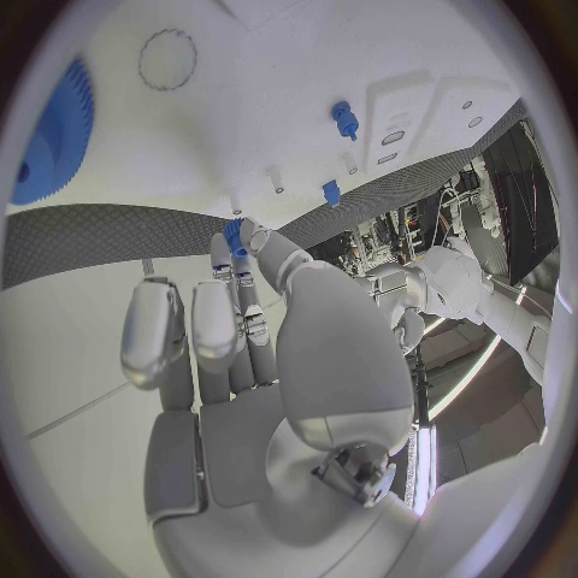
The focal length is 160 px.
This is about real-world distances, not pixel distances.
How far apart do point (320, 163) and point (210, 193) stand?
0.104 meters

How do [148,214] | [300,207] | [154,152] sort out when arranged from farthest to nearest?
1. [300,207]
2. [148,214]
3. [154,152]

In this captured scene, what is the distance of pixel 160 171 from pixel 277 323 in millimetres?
1149

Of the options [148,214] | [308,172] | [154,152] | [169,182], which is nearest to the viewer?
[154,152]

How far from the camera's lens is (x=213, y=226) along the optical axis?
7.36 inches

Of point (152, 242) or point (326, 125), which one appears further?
point (152, 242)

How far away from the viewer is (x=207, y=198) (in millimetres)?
125

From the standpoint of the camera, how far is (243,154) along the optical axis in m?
0.097

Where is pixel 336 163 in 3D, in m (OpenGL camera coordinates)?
(0.055, 0.103, -0.143)

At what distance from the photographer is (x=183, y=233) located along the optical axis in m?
0.171

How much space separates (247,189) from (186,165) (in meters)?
0.065

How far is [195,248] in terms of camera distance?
0.233 meters

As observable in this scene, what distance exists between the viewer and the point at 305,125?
3.49 inches

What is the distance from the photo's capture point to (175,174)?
0.083 metres

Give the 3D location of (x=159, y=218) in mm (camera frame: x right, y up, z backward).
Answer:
(-117, 53, -123)

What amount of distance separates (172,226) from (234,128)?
0.392ft

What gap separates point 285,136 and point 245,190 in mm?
60

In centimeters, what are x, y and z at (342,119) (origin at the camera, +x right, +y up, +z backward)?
(3.8, 8.7, -7.9)

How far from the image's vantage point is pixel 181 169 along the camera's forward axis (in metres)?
0.082

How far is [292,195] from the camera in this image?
18.4 cm

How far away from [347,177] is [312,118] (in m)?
0.116

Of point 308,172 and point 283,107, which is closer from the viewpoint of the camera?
point 283,107

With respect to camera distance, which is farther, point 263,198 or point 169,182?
point 263,198
